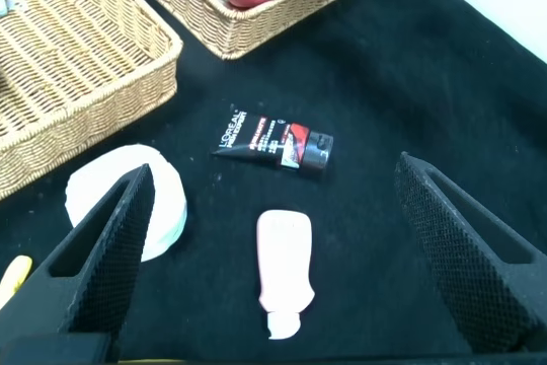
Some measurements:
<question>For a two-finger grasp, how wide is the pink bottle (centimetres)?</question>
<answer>4.7</answer>
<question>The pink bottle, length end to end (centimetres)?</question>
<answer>11.4</answer>
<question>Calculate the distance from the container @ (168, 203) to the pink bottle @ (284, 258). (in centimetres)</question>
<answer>11.7</answer>
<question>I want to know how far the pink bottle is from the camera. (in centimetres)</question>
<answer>30.3</answer>
